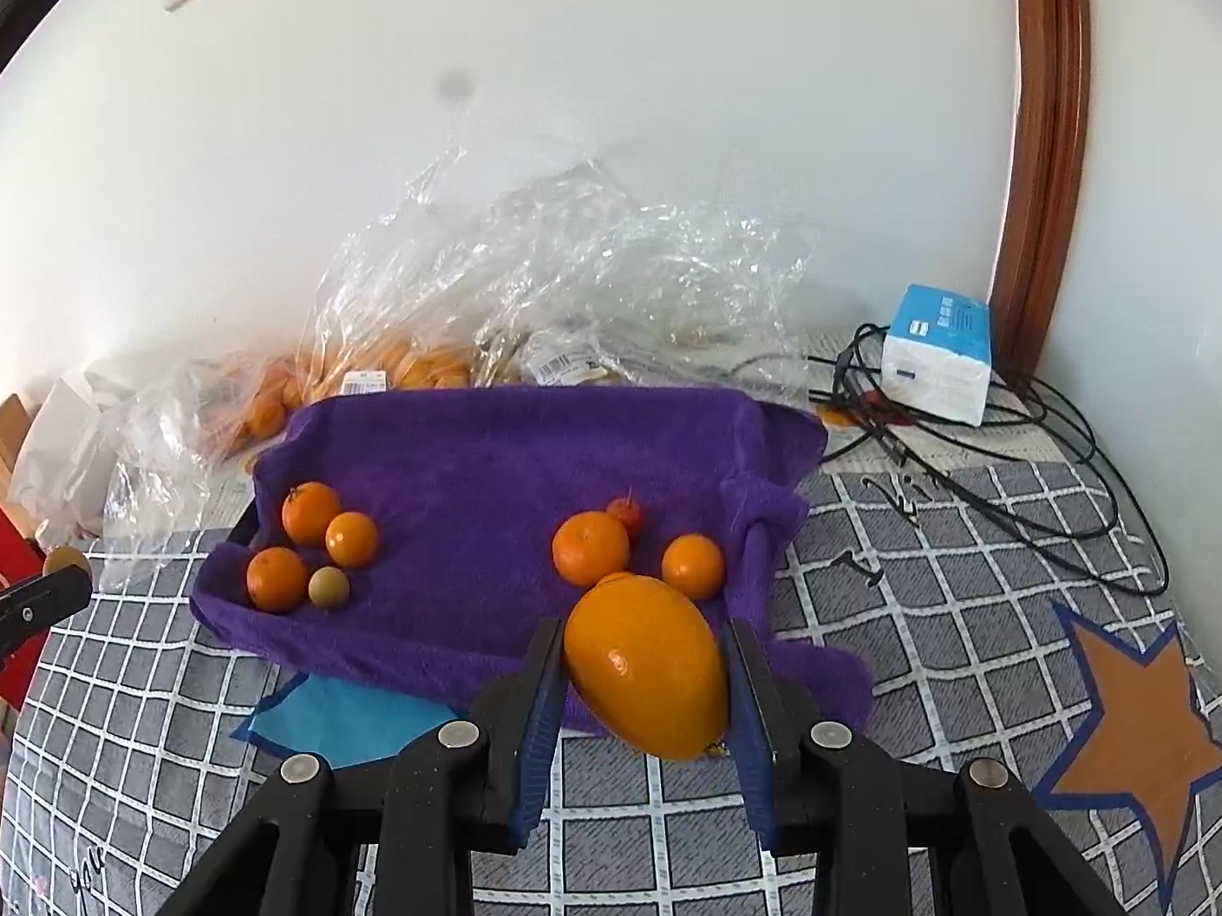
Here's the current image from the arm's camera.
**If someone said the oval orange fruit @ (645, 664) is farther from the camera than the small red fruit @ (631, 515), would they be wrong or right?**
wrong

**Suppose you list the objects from nearest to farthest relative to the camera. Is the small red fruit @ (631, 515) listed earlier than the oval orange fruit @ (645, 664)?**
no

